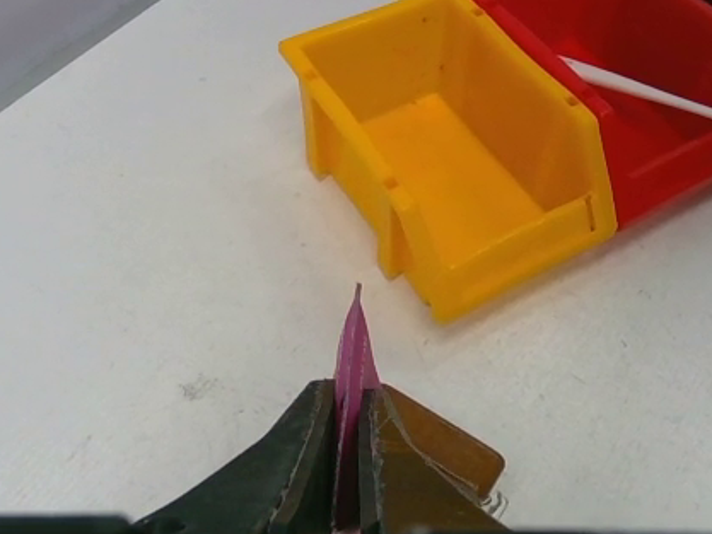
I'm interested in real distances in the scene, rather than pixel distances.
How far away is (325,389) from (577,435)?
0.241 metres

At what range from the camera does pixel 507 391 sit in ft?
1.153

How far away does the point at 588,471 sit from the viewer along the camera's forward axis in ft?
1.067

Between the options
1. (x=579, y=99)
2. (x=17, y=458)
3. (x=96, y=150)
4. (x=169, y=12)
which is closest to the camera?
(x=17, y=458)

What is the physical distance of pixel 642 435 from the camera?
1.099 feet

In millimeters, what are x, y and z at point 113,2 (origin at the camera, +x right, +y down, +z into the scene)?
(-197, -214, 568)

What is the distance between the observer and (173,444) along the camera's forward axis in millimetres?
339

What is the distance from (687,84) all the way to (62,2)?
456 millimetres

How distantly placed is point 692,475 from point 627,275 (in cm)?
12.1

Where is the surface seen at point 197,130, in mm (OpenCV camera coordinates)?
(-107, -92, 466)

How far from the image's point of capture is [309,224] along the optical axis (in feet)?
1.372

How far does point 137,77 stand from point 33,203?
12.5cm

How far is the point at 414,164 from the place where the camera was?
0.440 metres

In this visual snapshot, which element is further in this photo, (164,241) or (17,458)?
(164,241)

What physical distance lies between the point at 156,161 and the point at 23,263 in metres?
0.106

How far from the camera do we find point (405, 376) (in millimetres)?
358

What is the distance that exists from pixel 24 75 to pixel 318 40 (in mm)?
261

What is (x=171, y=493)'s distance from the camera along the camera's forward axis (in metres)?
0.324

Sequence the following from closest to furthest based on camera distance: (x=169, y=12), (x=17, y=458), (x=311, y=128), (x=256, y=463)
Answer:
(x=256, y=463) → (x=17, y=458) → (x=311, y=128) → (x=169, y=12)

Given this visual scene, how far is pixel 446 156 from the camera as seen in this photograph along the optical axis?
445mm

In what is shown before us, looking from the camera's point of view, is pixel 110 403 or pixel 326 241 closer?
pixel 110 403

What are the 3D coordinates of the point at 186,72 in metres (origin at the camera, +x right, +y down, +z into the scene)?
(-0.122, -0.139, 0.499)

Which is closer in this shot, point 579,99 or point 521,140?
point 579,99
